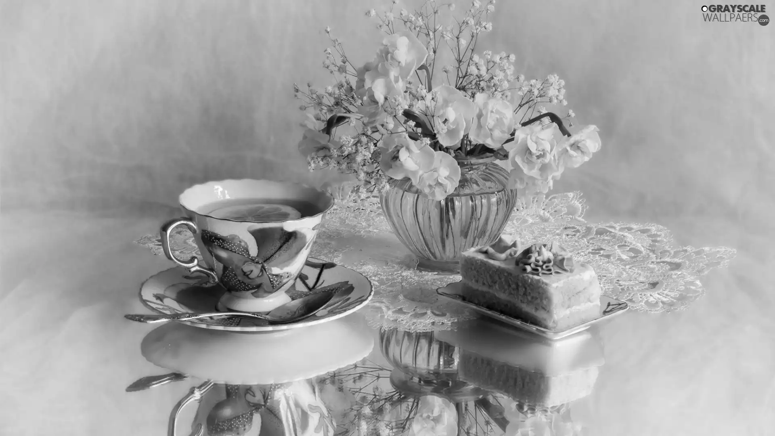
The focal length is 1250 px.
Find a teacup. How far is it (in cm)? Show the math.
Pixel: (250, 237)
Edge pixels: (164, 249), (319, 226)
Size in pixels = √((319 - 164)² + (249 - 226)²) = 157 px
Actual size ≈ 9.6 cm
Depth = focal length × actual size / size in pixels = 1250 × 9.6 / 157 = 76.4 cm
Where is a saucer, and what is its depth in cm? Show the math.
Pixel: (207, 297)
Edge pixels: (142, 299), (372, 292)
Size in pixels = √((372 - 142)² + (299 - 292)²) = 230 px
Actual size ≈ 14.4 cm
Depth = focal length × actual size / size in pixels = 1250 × 14.4 / 230 = 78.3 cm
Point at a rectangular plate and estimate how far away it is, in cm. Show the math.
Pixel: (605, 313)
Edge pixels: (436, 292), (622, 313)
Size in pixels = √((622 - 436)² + (313 - 292)²) = 187 px
Actual size ≈ 11.7 cm
Depth = focal length × actual size / size in pixels = 1250 × 11.7 / 187 = 78.2 cm
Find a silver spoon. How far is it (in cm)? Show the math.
Pixel: (273, 317)
Edge pixels: (124, 317), (330, 299)
Size in pixels = √((330 - 124)² + (317 - 299)²) = 207 px
Actual size ≈ 12.7 cm
Depth = focal length × actual size / size in pixels = 1250 × 12.7 / 207 = 76.7 cm
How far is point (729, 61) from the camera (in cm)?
110.7
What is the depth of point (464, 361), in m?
0.75
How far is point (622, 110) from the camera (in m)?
1.12
